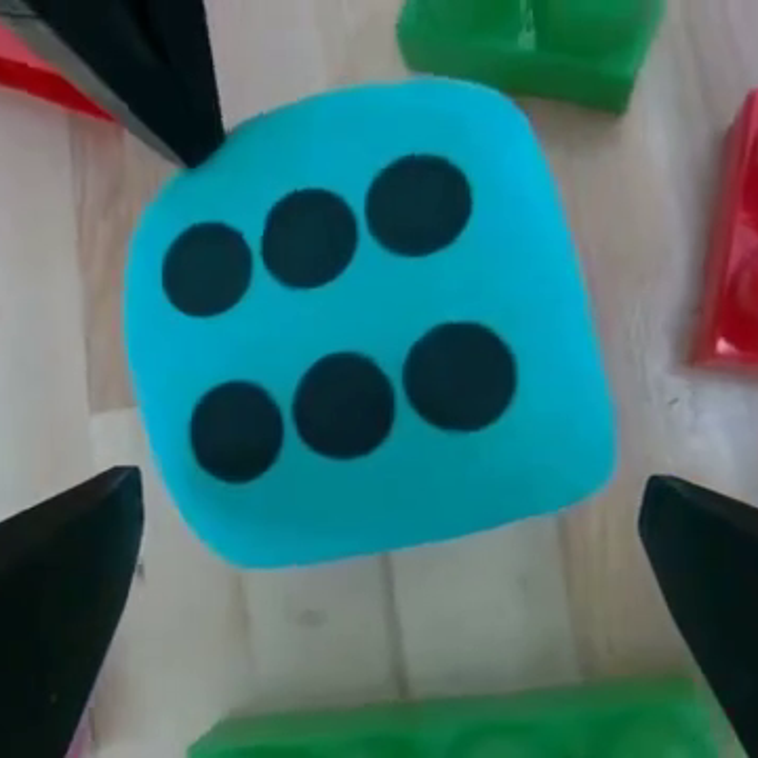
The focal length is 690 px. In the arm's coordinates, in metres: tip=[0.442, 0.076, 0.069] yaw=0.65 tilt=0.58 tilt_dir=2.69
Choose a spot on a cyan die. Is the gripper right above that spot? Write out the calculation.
Cyan die: at (365, 361)
Spot straight below the gripper: (398, 498)
Gap right in the image ≈ -0.005 m
Gap up in the image ≈ 0.021 m
Image right, in the arm's axes = (cos(yaw), sin(yaw)) = (cos(0.65), sin(0.65)) = (0.796, 0.605)
Image up, in the arm's axes = (-sin(yaw), cos(yaw)) = (-0.605, 0.796)
Move = gap right × image right + gap up × image up = -0.005 × (0.796, 0.605) + 0.021 × (-0.605, 0.796) = (-0.017, 0.014) m
Target = tip + move = (0.442, 0.076) + (-0.017, 0.014) = (0.425, 0.090) m
Distance to move = √((-0.017)² + 0.014²) = 0.022 m
Lined up (within 0.02 m)? 0.022 ≥ 0.02, so no
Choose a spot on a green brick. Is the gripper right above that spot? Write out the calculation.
Green brick: at (548, 49)
Spot straight below the gripper: (398, 498)
Gap right in the image ≈ 0.028 m
Gap up in the image ≈ 0.108 m
Image right, in the arm's axes = (cos(yaw), sin(yaw)) = (cos(0.65), sin(0.65)) = (0.796, 0.605)
Image up, in the arm's axes = (-sin(yaw), cos(yaw)) = (-0.605, 0.796)
Move = gap right × image right + gap up × image up = 0.028 × (0.796, 0.605) + 0.108 × (-0.605, 0.796) = (-0.043, 0.103) m
Target = tip + move = (0.442, 0.076) + (-0.043, 0.103) = (0.399, 0.179) m
Distance to move = √((-0.043)² + 0.103²) = 0.112 m
Lined up (within 0.02 m)? 0.112 ≥ 0.02, so no
